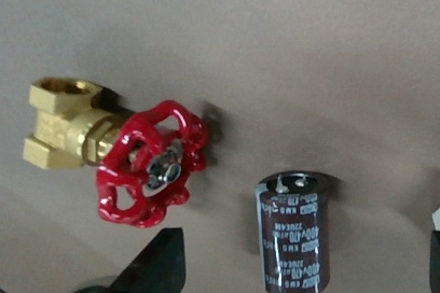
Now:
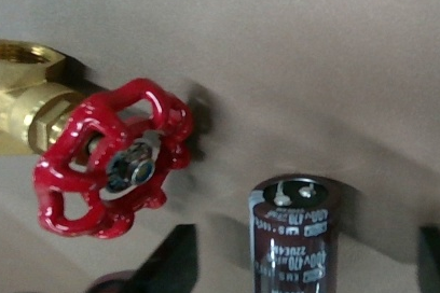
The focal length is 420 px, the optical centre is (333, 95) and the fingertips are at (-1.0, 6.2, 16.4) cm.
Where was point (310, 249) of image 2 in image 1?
[306, 224]
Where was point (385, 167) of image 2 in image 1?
[362, 160]
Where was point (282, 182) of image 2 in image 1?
[280, 177]
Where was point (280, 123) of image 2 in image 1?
[277, 130]
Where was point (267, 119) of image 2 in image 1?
[267, 127]
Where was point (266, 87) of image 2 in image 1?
[264, 102]
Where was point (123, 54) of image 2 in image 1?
[149, 83]
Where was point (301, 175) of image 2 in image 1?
[295, 171]
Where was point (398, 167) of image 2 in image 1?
[372, 159]
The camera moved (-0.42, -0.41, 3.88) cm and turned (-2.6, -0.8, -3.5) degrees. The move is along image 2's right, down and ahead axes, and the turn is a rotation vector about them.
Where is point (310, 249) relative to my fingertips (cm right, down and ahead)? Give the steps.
Match in image 1: (306, 224)
Lens distortion: small
Without the rotation = (306, 224) rotated by (2.6, 0.8, 3.5) degrees = (305, 202)
Parallax in y = 202 - 249 = -47 px
Pixels from centre = 202 - 95 = 107 px
Depth = (focal length * move down - pixels from centre * move ahead) / parallax = (420 * (-0.41) - 107 * 3.88) / (-47) = (-172.2 - 415.16) / (-47) = -587.36 / (-47) = 12.5 cm
Right of the camera = (x - centre x) * depth / focal length = (310 - 333) * 12.5 / 420 = -0.7 cm
Down from the camera = (y - centre y) * depth / focal length = (249 - 95) * 12.5 / 420 = 4.6 cm
From the fingertips = (right, down, depth) - fingertips = (-0.7, 4.6, 12.5) - (-1.0, 6.2, 16.4) = (0.3, -1.6, -3.9) cm
Would closing now pinch that exact spot? no
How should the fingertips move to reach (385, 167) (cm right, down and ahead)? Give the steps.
Match in image 1: (362, 160)
Lens distortion: small
Without the rotation = (362, 160) rotated by (2.6, 0.8, 3.5) degrees = (364, 142)
Parallax in y = 142 - 167 = -25 px
Pixels from centre = 142 - 95 = 47 px
Depth = (focal length * move down - pixels from centre * move ahead) / parallax = (420 * (-0.41) - 47 * 3.88) / (-25) = (-172.2 - 182.36) / (-25) = -354.56 / (-25) = 14.2 cm
Right of the camera = (x - centre x) * depth / focal length = (385 - 333) * 14.2 / 420 = 1.8 cm
Down from the camera = (y - centre y) * depth / focal length = (167 - 95) * 14.2 / 420 = 2.4 cm
From the fingertips = (right, down, depth) - fingertips = (1.8, 2.4, 14.2) - (-1.0, 6.2, 16.4) = (2.8, -3.8, -2.2) cm
Would closing now pinch that exact spot? no
